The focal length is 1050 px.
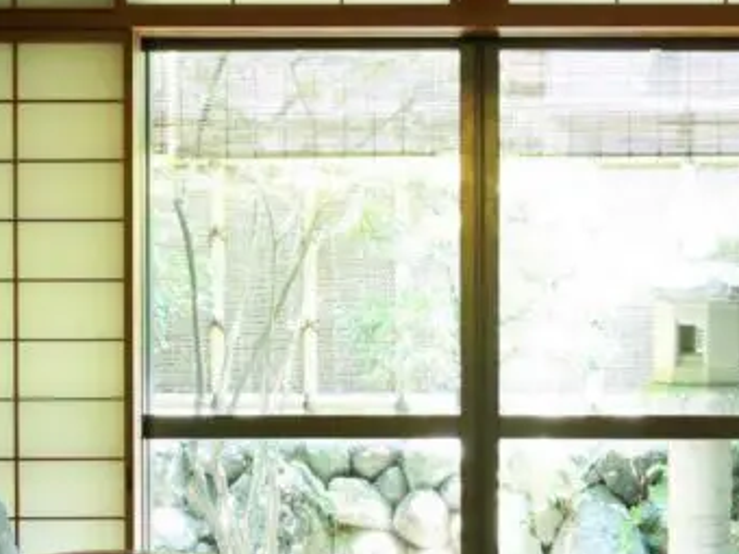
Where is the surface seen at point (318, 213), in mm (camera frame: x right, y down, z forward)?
(-169, -213, 3686)

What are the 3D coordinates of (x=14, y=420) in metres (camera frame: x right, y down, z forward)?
(-1.20, 0.49, 3.70)

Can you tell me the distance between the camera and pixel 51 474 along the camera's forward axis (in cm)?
368

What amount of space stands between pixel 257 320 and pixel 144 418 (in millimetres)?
510

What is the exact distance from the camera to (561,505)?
3623 mm

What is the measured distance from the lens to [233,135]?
372 centimetres

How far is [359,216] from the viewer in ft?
12.0

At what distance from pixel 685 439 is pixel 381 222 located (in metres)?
1.29

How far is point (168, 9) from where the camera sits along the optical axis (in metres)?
3.67

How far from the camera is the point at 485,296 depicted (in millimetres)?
3550

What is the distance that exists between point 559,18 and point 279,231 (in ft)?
3.91

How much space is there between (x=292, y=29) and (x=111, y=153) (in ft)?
2.44

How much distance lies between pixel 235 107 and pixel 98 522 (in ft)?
4.91

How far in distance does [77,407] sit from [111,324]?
0.31 meters

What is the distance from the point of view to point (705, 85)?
3.57 metres

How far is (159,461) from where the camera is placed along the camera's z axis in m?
3.75

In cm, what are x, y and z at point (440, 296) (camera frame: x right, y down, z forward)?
(25, 7, 362)

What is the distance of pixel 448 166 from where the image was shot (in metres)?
3.64
